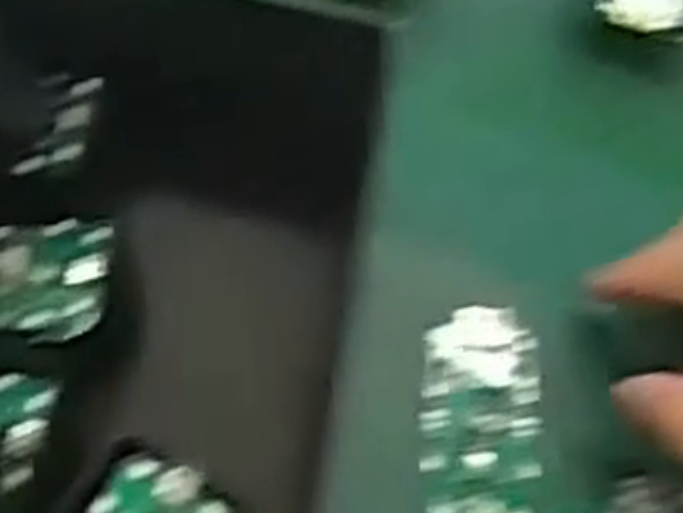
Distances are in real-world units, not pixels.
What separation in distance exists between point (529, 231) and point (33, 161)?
20.6 centimetres

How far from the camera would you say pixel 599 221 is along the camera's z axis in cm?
53.3

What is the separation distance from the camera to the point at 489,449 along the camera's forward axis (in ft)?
1.421

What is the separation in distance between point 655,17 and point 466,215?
10.7 centimetres

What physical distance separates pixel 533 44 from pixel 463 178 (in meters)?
0.055

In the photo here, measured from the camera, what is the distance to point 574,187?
53.5 cm

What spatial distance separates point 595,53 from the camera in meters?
0.521

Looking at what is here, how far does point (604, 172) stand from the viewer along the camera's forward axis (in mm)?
528

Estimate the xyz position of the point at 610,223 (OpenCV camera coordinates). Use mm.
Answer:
(95, -12, 531)

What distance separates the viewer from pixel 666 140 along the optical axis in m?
0.517

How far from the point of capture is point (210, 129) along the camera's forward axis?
43.6 centimetres

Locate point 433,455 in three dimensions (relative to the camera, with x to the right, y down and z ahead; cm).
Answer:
(2.6, 5.7, 42.8)

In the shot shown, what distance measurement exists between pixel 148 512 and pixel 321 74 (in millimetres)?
142

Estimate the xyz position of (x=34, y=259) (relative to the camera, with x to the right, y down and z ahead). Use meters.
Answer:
(-0.085, 0.001, 0.404)

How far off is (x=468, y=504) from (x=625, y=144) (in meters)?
0.163

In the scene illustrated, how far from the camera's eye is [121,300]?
17.21 inches

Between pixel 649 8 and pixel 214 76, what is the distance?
0.485ft

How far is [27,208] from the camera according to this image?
0.423 meters
